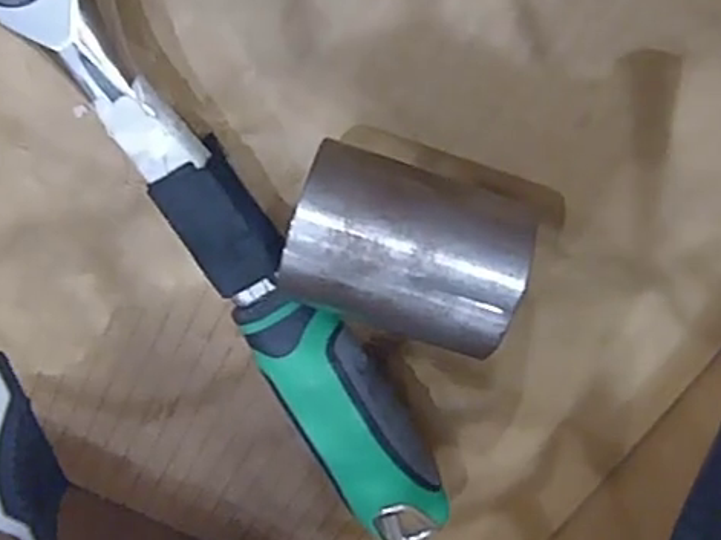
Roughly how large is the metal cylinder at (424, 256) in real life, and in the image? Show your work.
Physical size ≈ 5.2 cm
Edge pixels: (295, 214), (525, 289)
Apparent size = √((525 - 295)² + (289 - 214)²) = 242 px
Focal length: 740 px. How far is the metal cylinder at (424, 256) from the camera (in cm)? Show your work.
Depth = focal length · physical size / apparent size = 740 · 5.2 / 242 = 15.9 cm
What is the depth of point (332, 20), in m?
0.171
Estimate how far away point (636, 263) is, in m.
0.194
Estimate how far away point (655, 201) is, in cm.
18.7
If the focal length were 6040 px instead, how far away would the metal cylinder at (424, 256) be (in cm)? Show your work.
Depth = focal length · physical size / apparent size = 6040 · 5.2 / 242 = 129.8 cm
